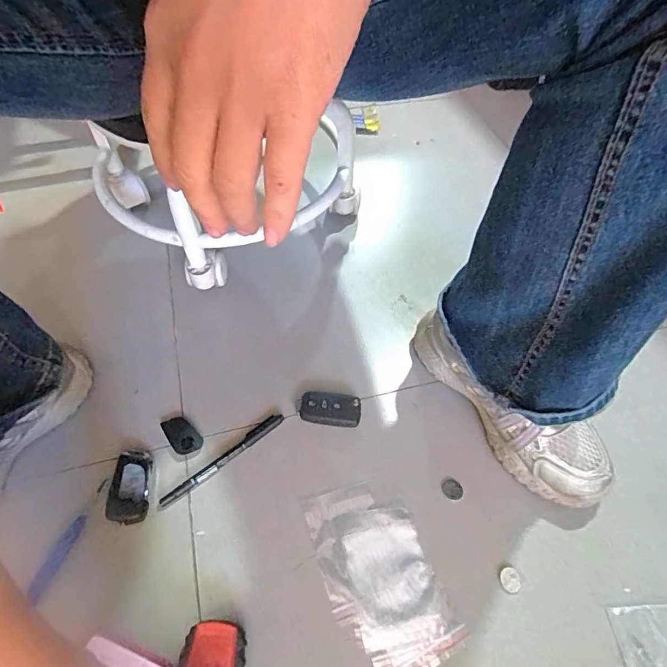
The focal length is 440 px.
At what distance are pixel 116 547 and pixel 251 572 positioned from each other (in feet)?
0.403

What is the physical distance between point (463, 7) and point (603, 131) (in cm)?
10.1

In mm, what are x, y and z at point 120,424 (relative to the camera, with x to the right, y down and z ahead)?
(-220, 95, 453)

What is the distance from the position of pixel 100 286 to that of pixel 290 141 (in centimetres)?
49.7

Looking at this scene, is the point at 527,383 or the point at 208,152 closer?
the point at 208,152

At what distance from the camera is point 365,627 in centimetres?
36.0

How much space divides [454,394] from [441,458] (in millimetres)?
74

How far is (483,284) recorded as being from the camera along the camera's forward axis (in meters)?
0.352

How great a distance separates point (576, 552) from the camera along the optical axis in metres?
0.401

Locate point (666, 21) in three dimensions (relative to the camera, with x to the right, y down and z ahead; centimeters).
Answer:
(13.2, -12.4, 17.3)

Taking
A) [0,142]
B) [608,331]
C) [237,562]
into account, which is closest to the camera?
[608,331]

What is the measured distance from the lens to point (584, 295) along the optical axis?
0.294 meters

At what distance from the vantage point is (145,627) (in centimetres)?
35.3

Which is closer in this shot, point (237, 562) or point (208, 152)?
point (208, 152)

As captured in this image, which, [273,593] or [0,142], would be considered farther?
[0,142]

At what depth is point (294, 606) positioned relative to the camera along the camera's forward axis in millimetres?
371

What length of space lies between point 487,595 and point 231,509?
0.239m

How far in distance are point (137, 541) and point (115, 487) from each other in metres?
0.054

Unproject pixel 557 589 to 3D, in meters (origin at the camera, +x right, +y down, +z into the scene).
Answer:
(0.196, 0.224, 0.384)

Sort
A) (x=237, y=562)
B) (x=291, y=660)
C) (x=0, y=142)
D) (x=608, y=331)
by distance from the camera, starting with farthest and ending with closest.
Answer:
1. (x=0, y=142)
2. (x=237, y=562)
3. (x=291, y=660)
4. (x=608, y=331)

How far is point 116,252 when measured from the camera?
0.598m

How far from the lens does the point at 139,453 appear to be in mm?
434

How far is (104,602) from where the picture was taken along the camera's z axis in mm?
361
